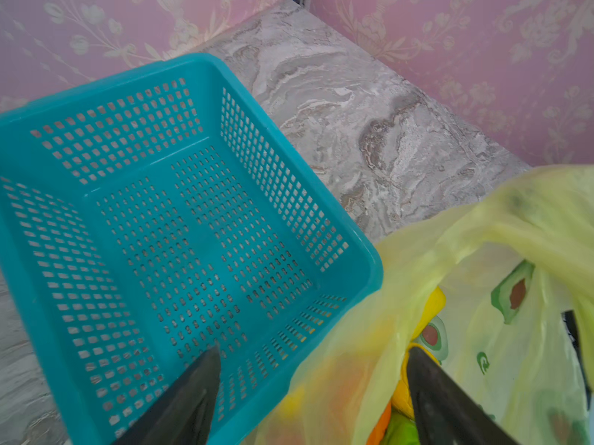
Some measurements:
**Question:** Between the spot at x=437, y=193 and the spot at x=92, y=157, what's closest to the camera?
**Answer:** The spot at x=92, y=157

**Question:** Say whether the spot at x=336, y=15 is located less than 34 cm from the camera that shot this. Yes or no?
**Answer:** No

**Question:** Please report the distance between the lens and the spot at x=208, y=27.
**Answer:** 49.4 cm

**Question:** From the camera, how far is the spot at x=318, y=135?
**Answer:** 43.5 cm

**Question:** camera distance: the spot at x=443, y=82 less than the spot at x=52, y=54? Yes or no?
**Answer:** No

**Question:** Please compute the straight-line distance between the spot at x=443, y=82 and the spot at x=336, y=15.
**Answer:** 29.9 cm

